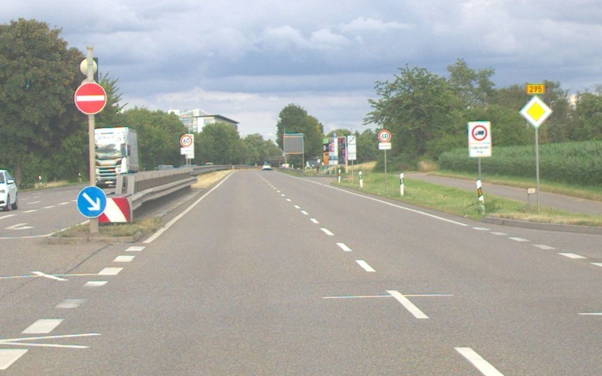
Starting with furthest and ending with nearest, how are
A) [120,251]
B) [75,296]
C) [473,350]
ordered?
[120,251] > [75,296] > [473,350]

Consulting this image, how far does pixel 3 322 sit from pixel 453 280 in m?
7.98

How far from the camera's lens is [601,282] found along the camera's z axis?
80.1 ft

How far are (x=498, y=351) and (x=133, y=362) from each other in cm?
301

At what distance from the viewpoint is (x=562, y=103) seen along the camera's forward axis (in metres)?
46.5

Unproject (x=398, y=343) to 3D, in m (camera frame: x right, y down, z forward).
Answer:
(0.82, 1.30, 16.02)

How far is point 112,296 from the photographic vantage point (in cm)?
2133

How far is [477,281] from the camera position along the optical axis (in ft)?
80.1

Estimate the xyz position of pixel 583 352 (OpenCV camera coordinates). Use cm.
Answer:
(228, 132, 1539)

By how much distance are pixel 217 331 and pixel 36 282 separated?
7735mm

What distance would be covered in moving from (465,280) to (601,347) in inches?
342

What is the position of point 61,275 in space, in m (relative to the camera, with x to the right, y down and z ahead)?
(-3.22, 1.16, 25.45)

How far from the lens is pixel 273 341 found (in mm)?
16182

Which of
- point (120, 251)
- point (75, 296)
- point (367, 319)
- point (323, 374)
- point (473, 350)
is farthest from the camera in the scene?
point (120, 251)

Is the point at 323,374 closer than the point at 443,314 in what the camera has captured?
Yes

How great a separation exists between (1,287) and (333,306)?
513cm

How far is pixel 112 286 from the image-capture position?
2328cm

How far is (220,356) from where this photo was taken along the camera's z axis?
14906mm

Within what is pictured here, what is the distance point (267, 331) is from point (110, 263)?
1119cm

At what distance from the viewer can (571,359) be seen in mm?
14774

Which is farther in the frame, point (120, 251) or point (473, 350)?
point (120, 251)

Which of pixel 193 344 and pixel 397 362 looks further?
pixel 193 344

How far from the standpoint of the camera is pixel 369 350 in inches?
608
